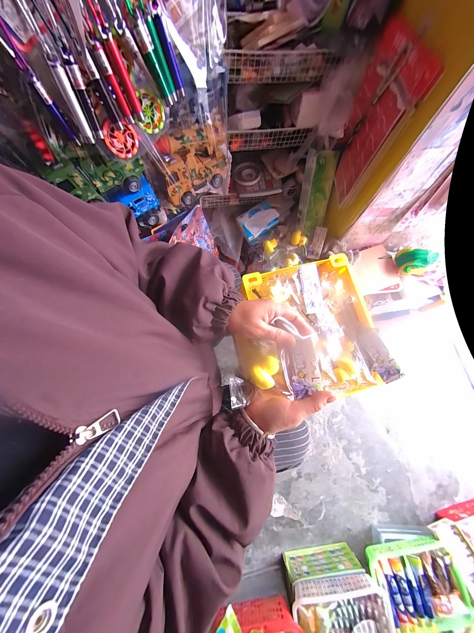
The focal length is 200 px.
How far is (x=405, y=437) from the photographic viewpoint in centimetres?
79.9

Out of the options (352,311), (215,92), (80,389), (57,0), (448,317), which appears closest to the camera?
(80,389)

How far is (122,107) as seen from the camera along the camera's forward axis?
0.807 feet

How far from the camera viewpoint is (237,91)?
16.90 inches

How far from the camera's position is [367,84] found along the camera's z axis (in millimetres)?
405

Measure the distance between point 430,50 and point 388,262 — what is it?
43.6 centimetres

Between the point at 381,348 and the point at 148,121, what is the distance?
0.530m

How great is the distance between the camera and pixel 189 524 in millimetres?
227

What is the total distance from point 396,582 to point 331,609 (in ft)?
0.717

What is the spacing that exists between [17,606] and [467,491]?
1.302 m

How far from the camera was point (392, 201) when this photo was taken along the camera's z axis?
460mm

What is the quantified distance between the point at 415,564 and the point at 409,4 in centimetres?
130.6

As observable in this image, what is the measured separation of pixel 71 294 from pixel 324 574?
1.012m

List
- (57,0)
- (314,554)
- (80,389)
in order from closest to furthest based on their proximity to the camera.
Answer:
(80,389), (57,0), (314,554)

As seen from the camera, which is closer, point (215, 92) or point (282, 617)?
point (215, 92)

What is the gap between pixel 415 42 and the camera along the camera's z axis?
0.314m

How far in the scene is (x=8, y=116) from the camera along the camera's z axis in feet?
0.793

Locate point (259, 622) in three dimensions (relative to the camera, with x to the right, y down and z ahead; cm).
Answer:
(5.9, 81.5, 53.2)

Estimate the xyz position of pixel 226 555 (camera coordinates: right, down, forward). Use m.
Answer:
(-0.012, 0.271, 0.227)

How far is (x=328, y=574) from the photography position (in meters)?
0.614

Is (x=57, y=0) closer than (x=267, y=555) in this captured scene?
Yes

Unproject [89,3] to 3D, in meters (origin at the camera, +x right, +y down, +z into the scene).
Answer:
(-0.141, -0.298, 0.190)

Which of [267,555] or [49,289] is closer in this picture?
[49,289]
